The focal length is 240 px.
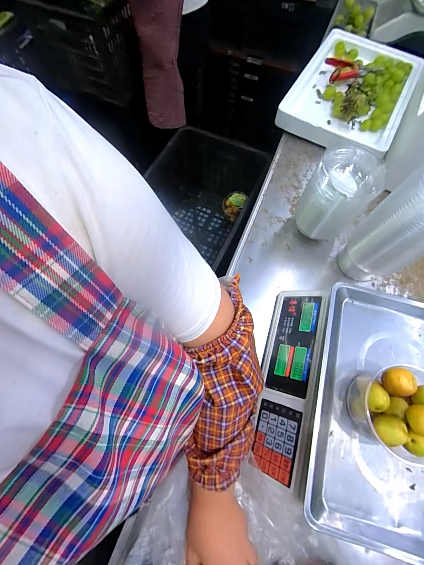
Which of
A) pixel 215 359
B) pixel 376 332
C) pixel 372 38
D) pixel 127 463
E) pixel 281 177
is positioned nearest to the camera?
pixel 127 463

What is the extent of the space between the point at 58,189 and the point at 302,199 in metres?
0.491

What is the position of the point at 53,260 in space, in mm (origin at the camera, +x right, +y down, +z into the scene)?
(-79, -10, 120)

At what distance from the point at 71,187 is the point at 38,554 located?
206mm

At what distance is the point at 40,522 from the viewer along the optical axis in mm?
137

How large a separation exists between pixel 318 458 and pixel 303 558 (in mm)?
154

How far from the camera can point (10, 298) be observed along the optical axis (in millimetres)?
115

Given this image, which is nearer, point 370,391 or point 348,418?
point 370,391

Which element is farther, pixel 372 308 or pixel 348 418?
pixel 372 308

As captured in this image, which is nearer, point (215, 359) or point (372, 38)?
point (215, 359)

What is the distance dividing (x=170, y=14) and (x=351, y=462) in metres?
1.301

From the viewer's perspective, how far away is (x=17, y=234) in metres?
0.110

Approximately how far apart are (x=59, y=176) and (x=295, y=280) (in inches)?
19.46

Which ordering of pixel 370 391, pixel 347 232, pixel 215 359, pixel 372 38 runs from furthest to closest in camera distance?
pixel 372 38 > pixel 347 232 > pixel 370 391 > pixel 215 359

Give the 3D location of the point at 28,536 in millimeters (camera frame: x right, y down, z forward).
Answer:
(-105, 146, 132)

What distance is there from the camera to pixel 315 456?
32.4 centimetres

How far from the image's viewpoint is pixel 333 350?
1.233 ft

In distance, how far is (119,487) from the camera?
0.517ft

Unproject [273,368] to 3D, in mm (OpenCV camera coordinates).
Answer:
(112, 160, 433)

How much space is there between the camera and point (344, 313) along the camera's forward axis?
1.288ft

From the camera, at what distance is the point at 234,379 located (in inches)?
10.72

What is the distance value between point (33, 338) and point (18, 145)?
0.093m

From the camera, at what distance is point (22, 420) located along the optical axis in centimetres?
12.2
